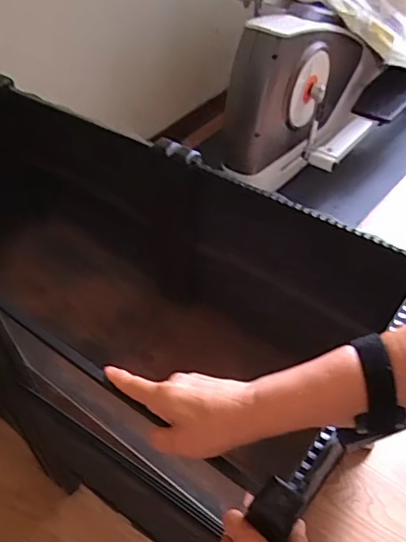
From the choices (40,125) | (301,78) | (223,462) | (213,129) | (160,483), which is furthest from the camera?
(213,129)

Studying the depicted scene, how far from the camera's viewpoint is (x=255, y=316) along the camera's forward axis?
863mm

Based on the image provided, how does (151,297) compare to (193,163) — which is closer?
(193,163)

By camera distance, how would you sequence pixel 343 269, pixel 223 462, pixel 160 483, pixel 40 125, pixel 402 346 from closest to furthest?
1. pixel 402 346
2. pixel 223 462
3. pixel 160 483
4. pixel 343 269
5. pixel 40 125

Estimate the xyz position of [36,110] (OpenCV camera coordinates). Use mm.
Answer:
(-280, -258, 896)

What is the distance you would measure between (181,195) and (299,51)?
804 millimetres

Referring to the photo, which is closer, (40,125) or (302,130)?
(40,125)

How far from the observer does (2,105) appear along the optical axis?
35.04 inches

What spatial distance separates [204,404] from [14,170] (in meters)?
0.704

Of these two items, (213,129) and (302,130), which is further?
(213,129)

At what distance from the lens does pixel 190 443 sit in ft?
1.285

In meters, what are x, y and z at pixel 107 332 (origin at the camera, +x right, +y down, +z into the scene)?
(-0.182, 0.121, 0.951)

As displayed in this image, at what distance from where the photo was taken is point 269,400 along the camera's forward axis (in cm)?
38.0

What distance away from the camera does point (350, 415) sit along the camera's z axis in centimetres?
37.2

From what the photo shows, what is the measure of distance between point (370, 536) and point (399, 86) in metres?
1.432

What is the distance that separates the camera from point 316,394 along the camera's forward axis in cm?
37.2

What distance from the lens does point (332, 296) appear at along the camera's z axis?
0.760 meters

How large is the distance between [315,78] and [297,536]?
1295 millimetres

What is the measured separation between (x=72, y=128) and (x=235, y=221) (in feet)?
1.079

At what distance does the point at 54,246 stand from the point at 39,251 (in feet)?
0.103

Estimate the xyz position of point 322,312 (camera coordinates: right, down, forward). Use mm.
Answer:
(181, 69, 791)

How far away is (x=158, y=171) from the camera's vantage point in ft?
2.658

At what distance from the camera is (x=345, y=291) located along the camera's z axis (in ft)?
2.440
